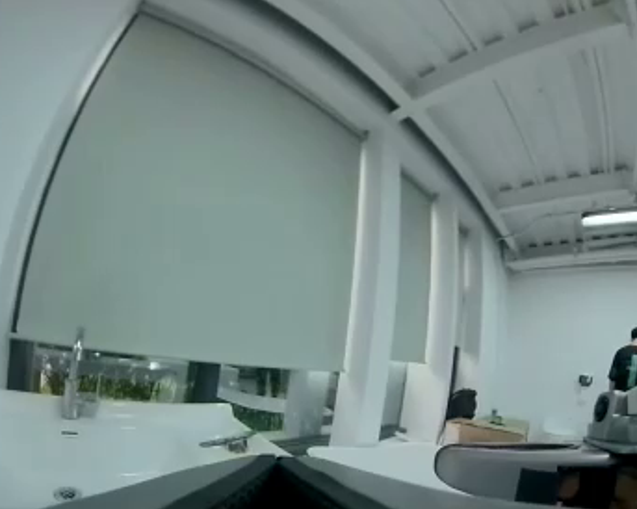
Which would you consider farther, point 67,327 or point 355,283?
point 355,283

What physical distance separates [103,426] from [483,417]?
3.16m

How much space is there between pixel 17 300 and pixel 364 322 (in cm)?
154.2

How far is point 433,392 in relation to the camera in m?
2.01

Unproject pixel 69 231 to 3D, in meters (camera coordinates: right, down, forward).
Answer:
(-0.810, -0.120, 0.729)

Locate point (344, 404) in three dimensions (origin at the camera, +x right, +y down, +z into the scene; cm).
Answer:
(16.4, 80.9, 139.9)

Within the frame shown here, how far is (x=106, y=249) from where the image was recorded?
80.4 centimetres

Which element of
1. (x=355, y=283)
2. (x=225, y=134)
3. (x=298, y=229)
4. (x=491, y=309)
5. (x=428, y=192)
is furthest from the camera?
(x=491, y=309)

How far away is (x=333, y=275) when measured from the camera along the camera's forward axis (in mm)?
1538

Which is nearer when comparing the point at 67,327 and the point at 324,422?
the point at 67,327

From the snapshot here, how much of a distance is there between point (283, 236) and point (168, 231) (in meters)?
0.54

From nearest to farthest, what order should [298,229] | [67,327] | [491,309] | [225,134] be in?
[67,327] → [225,134] → [298,229] → [491,309]

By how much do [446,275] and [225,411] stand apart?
2.10 m

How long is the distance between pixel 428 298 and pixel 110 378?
2.27 meters

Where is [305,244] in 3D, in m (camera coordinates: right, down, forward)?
(-0.064, -0.053, 1.438)

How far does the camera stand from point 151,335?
0.85 metres

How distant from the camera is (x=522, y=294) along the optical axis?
3.55 metres

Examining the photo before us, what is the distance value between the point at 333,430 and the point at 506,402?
122.68 inches

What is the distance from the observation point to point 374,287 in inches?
61.26

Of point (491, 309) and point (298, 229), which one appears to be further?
point (491, 309)

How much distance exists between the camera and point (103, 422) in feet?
1.67

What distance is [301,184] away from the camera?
1.49 metres

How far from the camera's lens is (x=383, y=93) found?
1948mm
